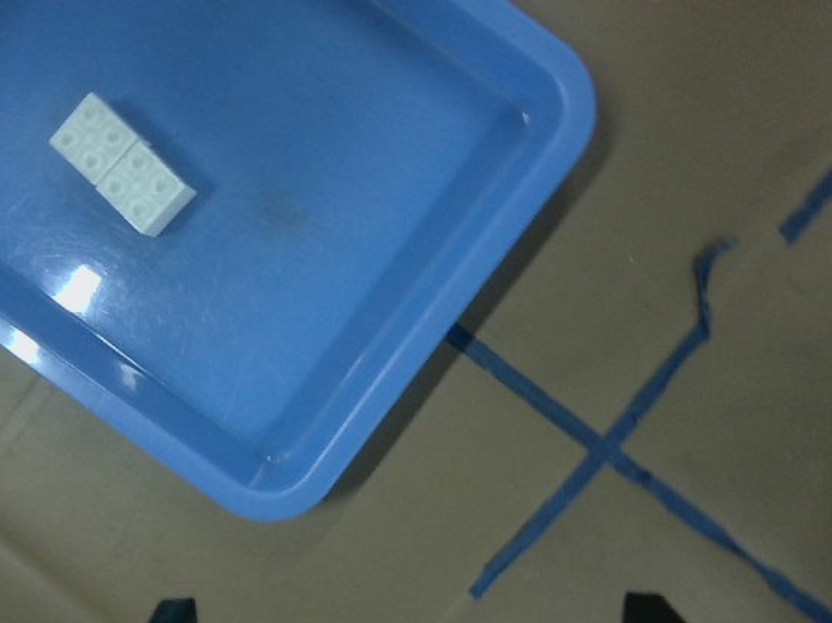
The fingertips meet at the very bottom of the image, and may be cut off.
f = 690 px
[request] Robot, how far forward along the tool axis is the white block @ column 143, row 188 from your fingertips?
[reply] 19.0 centimeters
[request] Is the white block @ column 143, row 188 on the gripper's right or left side?
[reply] left
[request] Does pointing the jaws straight at the white block @ column 143, row 188 require an upward or a downward shift in the gripper camera image?
[reply] up
